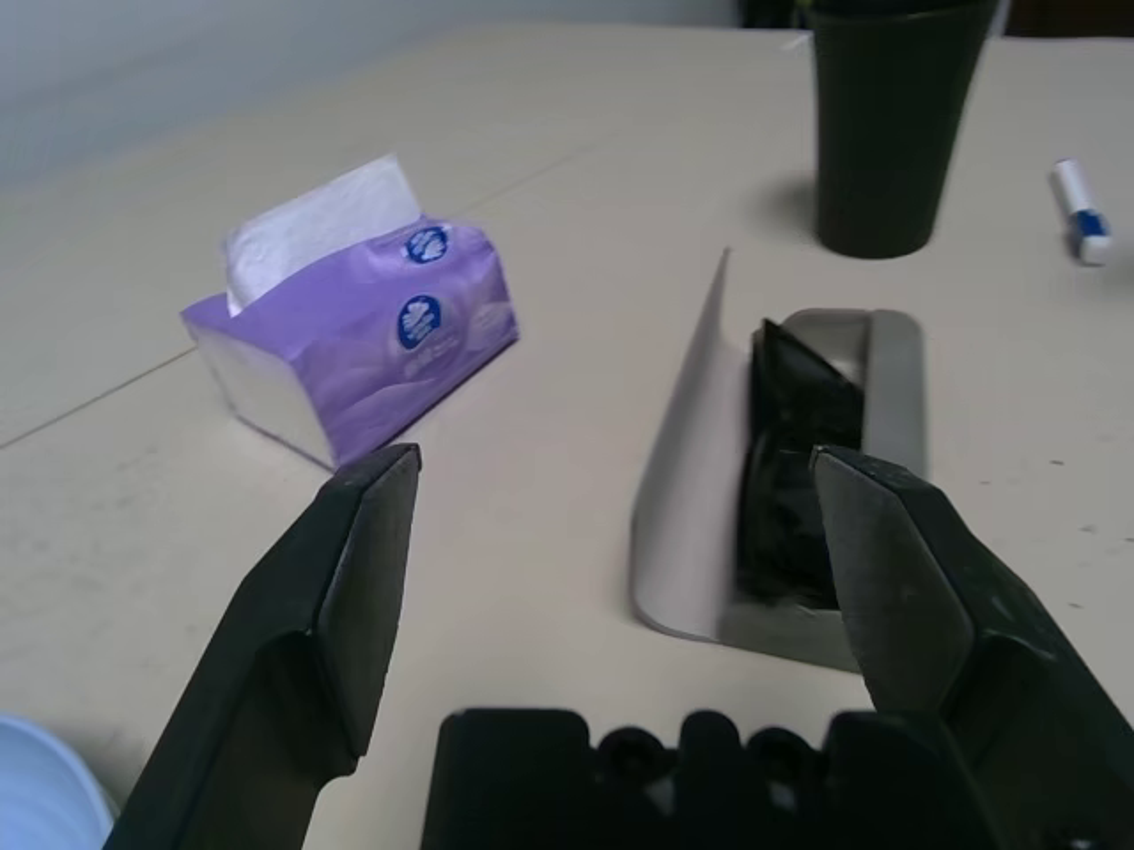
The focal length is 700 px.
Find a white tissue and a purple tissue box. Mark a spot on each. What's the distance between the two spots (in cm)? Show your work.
White tissue: at (367, 202), depth ≈ 31.8 cm
Purple tissue box: at (337, 358), depth ≈ 27.3 cm
Gap across the image ≈ 7.6 cm
Depth gap = 31.8 - 27.3 = 4.5 cm
Total distance = √(gap across the image² + depth gap²) = √(7.6² + 4.5²) = 8.8 cm
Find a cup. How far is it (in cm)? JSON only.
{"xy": [892, 69], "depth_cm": 29.2}
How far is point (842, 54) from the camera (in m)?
0.30
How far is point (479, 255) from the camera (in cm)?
31.9
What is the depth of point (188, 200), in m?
0.63
